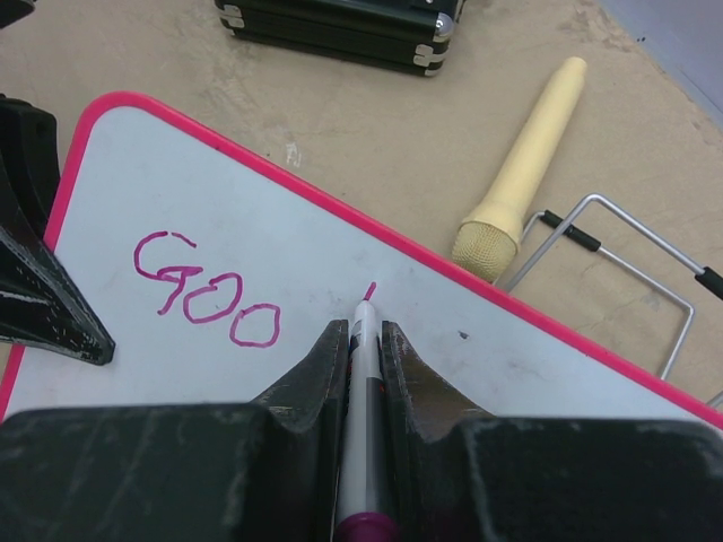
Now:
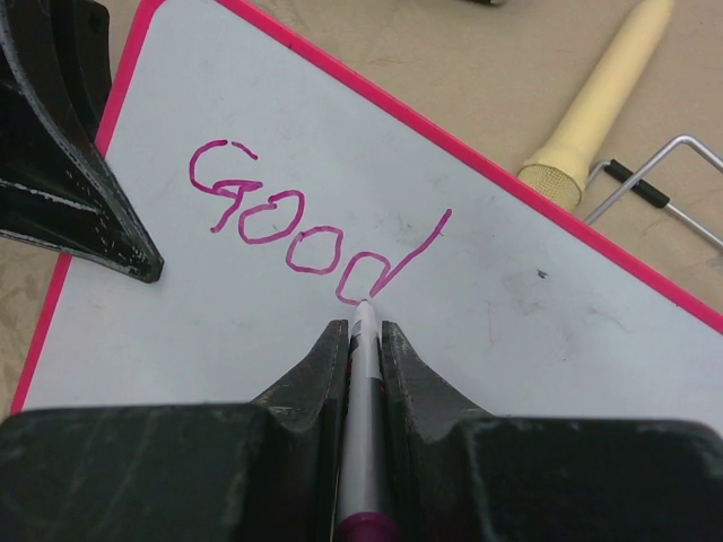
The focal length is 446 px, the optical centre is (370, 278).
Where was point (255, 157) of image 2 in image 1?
[194, 245]
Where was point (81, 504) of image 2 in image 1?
on the gripper
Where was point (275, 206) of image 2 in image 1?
[215, 288]
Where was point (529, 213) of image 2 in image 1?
[444, 282]
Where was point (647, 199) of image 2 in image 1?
[581, 244]
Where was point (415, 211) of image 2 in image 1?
[343, 286]
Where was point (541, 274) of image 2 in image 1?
[463, 336]
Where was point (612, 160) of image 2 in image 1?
[546, 211]
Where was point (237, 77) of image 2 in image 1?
[174, 176]
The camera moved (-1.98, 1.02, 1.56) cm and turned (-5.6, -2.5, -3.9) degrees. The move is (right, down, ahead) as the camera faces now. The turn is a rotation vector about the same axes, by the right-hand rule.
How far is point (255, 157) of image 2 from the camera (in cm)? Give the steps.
Match in image 1: (194, 245)
Lens distortion: small
With the camera's turn undone = (194, 245) rotated by (5.6, 2.5, 3.9) degrees = (218, 190)
Shift in x = 218 - 255 = -37 px
Pixels from centre = 218 - 370 = -152 px
Depth = (focal length * move right - pixels from centre * move ahead) / shift = (446 * (-1.98) - (-152) * 1.56) / (-37) = (-883.08 - (-237.12)) / (-37) = -645.96 / (-37) = 17.5 cm
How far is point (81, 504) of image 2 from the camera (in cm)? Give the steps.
Match in image 1: it moves with the camera, so can't triangulate
Estimated depth: about 2.9 cm
